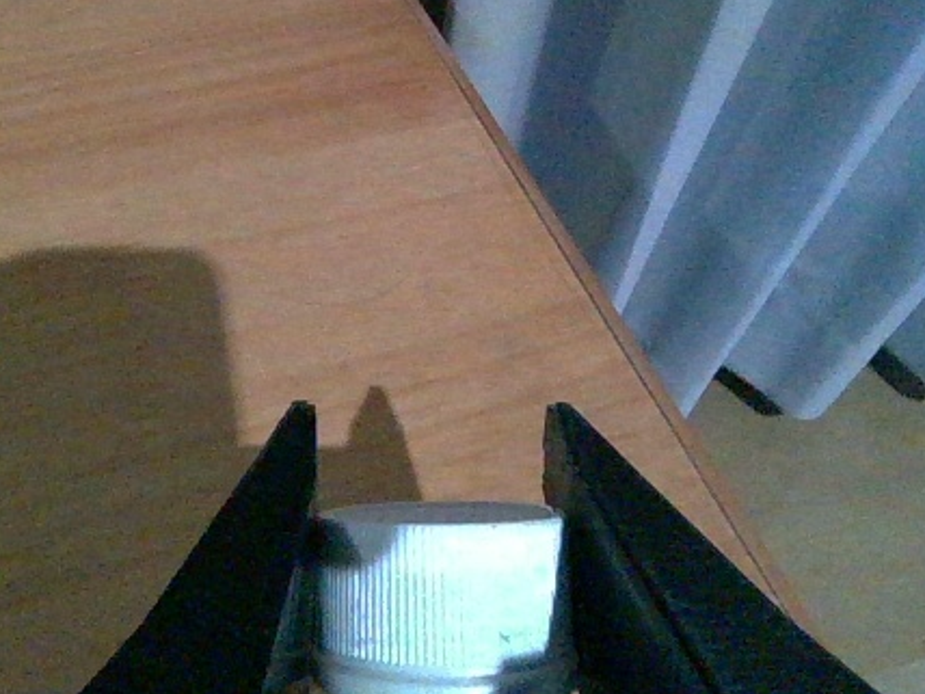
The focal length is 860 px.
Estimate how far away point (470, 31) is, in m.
0.350
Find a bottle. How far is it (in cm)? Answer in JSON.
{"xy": [439, 599], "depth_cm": 7.7}
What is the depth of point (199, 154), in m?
0.210
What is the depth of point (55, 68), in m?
0.229
